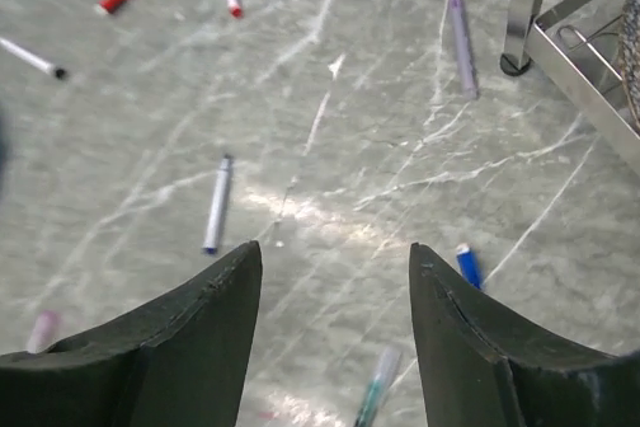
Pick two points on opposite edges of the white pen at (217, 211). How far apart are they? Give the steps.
Physical size ≈ 8.5 cm
Endpoints: (209, 253), (228, 155)
Apparent size = sqrt((228 - 209)^2 + (253 - 155)^2) = 100 px
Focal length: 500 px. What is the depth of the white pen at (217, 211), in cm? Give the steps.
Depth = focal length * physical size / apparent size = 500 * 8.5 / 100 = 42.5 cm
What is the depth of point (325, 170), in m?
0.41
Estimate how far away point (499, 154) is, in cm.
38.6
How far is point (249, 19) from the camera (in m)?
0.47
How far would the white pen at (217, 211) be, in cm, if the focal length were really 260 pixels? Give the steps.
Depth = focal length * physical size / apparent size = 260 * 8.5 / 100 = 22.1 cm
